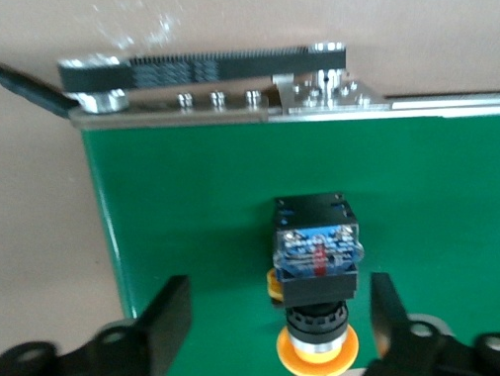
The horizontal offset in the image from the tool tip to the yellow-cap button near column 317, row 249 is 1.5 centimetres to the right.
